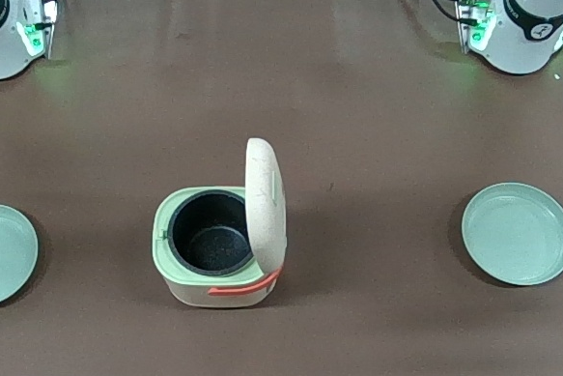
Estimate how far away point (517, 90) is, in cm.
126.2
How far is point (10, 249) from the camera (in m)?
1.163
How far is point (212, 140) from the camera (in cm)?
123.4
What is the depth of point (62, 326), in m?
1.115
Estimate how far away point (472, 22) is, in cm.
130.8
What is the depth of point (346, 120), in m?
1.247
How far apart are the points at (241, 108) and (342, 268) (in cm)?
38.0
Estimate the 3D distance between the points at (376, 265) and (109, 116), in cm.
59.5
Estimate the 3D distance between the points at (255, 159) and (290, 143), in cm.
43.9
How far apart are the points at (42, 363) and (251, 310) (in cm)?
36.9
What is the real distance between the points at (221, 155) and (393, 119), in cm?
34.4
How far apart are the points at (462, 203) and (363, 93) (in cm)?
30.0
